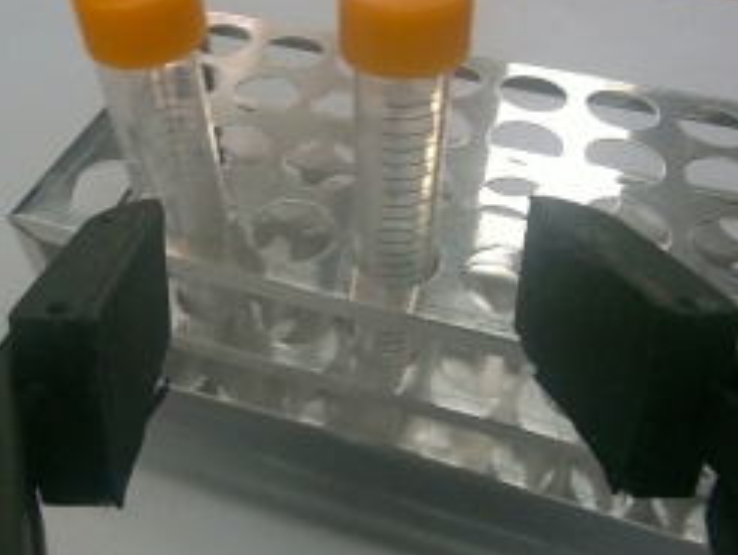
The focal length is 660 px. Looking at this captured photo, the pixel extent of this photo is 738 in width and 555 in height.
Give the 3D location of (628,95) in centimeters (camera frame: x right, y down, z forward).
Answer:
(7.1, -5.1, 18.8)

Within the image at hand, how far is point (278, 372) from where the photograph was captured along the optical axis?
16.2 cm

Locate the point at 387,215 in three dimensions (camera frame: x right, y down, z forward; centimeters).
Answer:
(0.3, -1.2, 12.5)

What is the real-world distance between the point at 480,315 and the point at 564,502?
2.73 inches

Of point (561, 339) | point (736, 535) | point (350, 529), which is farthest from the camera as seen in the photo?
point (350, 529)

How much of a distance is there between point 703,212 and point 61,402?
5.59 inches

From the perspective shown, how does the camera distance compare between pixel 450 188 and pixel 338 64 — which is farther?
pixel 338 64

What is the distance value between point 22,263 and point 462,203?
164 mm

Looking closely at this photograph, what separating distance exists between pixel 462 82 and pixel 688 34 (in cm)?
22.6

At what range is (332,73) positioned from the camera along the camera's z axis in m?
0.185

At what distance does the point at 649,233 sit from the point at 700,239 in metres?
0.010

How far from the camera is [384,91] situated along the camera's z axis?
0.342 feet

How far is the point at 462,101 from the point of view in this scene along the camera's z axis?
17.9 cm

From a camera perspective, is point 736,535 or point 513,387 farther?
point 513,387

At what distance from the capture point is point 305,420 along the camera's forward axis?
17.9 centimetres

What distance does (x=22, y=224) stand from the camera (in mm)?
143

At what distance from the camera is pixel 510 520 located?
0.183m

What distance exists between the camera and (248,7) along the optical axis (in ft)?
1.158

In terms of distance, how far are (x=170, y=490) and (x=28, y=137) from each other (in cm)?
17.8

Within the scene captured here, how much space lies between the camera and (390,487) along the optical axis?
0.186 metres

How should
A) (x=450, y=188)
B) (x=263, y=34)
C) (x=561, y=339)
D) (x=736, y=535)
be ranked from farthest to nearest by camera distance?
(x=263, y=34)
(x=450, y=188)
(x=561, y=339)
(x=736, y=535)

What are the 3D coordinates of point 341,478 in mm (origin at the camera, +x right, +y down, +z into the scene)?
(-8, 56, 186)

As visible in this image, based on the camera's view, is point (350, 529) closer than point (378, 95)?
No
